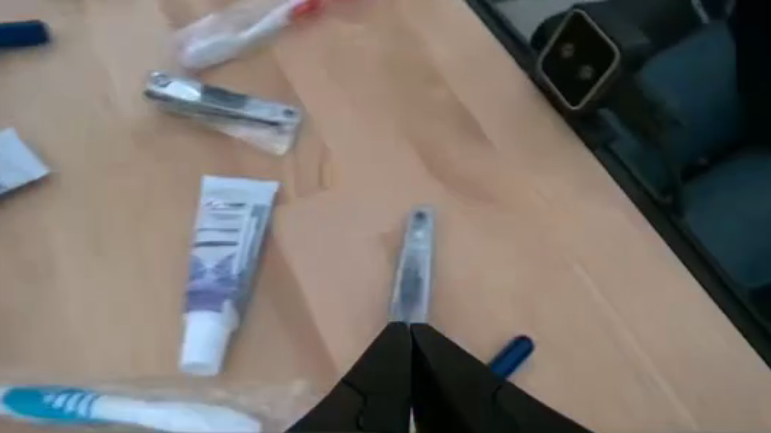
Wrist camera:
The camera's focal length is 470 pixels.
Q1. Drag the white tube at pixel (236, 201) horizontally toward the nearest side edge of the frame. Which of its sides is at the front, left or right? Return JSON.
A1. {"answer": "left"}

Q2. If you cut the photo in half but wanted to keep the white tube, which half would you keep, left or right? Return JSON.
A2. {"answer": "left"}

